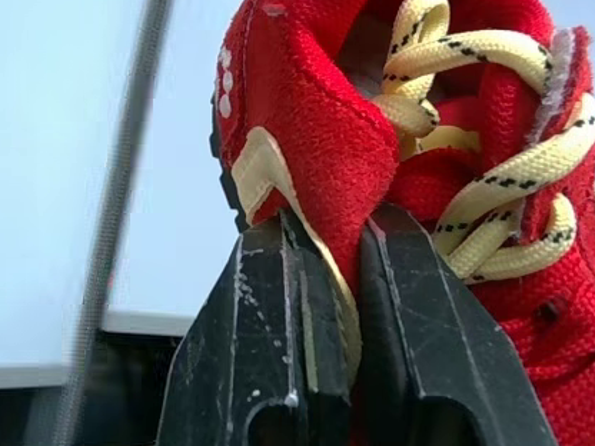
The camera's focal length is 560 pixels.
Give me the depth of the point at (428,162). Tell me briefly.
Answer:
The camera is 4 inches from the point at (428,162).
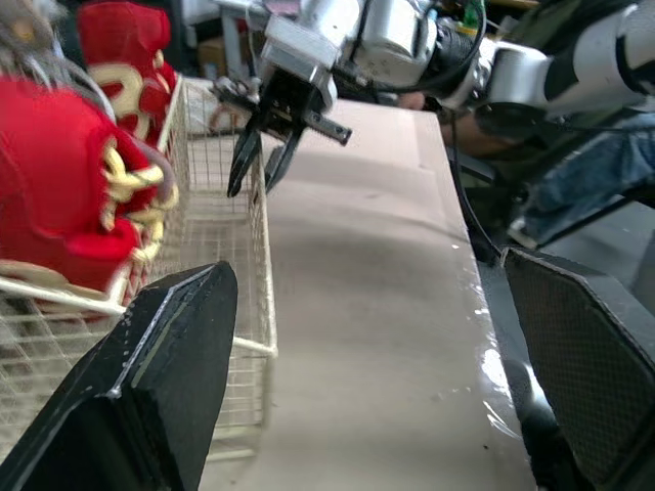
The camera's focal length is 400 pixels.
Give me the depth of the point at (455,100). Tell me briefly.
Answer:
The camera is 15 inches from the point at (455,100).
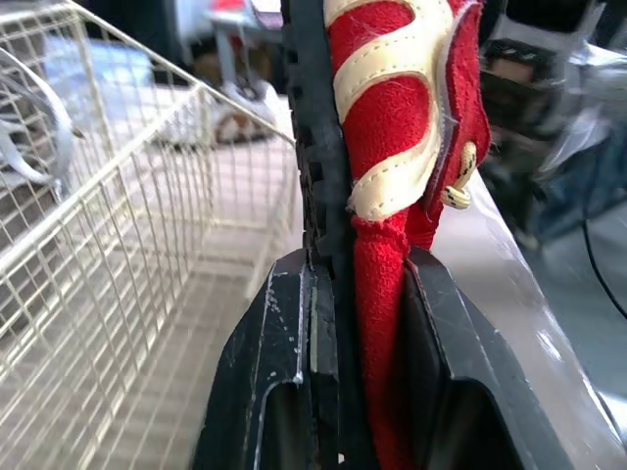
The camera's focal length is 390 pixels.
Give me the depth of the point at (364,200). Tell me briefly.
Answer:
The camera is 3 inches from the point at (364,200).
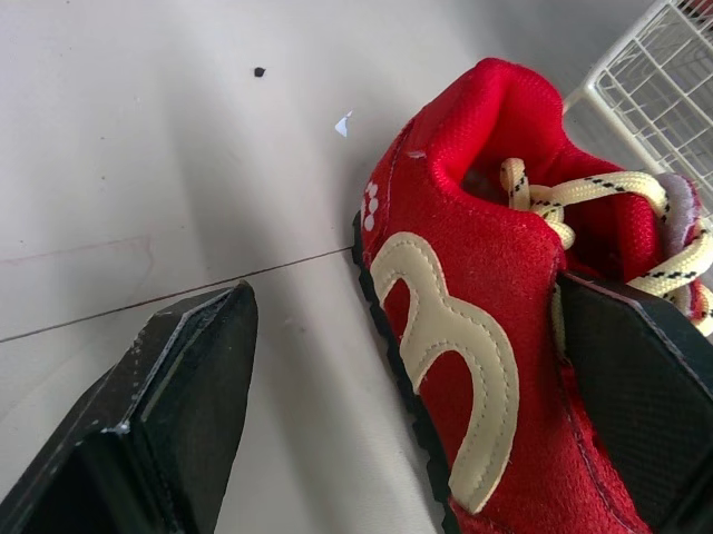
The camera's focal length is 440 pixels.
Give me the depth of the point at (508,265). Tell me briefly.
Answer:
The camera is 4 inches from the point at (508,265).
